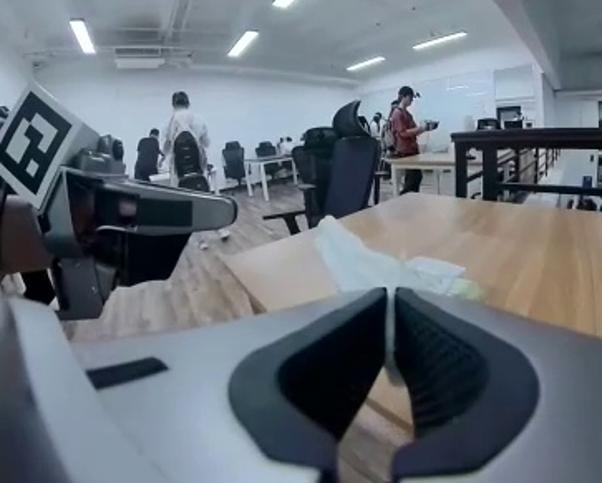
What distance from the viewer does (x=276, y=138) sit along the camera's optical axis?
5945mm

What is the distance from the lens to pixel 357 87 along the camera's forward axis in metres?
5.73

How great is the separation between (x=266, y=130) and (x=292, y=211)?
5.03m

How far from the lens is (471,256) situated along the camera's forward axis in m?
0.46

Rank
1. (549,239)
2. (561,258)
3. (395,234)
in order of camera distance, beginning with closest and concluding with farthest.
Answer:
(561,258)
(549,239)
(395,234)

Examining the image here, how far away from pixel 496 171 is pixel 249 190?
5.02 meters

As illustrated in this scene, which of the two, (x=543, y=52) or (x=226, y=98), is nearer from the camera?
(x=543, y=52)

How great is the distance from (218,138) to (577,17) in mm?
7634

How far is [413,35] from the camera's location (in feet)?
12.60

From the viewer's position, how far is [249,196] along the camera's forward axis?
17.563ft

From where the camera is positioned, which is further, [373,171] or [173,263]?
[373,171]

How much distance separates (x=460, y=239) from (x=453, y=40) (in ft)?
18.59

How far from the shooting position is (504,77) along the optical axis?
10.243ft

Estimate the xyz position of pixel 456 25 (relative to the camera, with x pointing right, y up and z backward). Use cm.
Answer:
(286.7, 426.8, -309.6)

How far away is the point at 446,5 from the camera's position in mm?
2742

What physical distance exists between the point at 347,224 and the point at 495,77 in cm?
545.3

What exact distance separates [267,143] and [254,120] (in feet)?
2.09

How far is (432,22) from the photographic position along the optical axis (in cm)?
330.4

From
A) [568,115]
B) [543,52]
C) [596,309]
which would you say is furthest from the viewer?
[568,115]

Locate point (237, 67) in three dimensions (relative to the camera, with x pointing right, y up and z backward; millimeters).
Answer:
(-1722, 3812, -5098)

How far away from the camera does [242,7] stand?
3499 millimetres

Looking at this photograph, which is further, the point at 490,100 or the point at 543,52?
the point at 490,100

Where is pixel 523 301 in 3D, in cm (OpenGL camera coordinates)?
(32.8, -11.9, -30.1)
